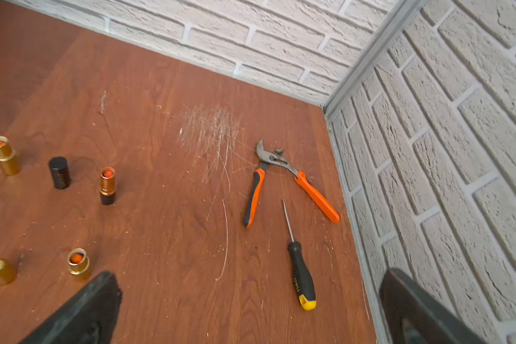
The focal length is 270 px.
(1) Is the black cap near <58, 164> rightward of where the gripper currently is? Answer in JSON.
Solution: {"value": false}
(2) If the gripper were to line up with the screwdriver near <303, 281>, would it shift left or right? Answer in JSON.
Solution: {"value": "right"}
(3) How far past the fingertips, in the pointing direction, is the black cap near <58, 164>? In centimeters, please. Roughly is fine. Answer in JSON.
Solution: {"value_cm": 23}
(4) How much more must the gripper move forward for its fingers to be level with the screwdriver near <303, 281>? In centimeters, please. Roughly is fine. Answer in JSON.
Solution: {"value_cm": 20}
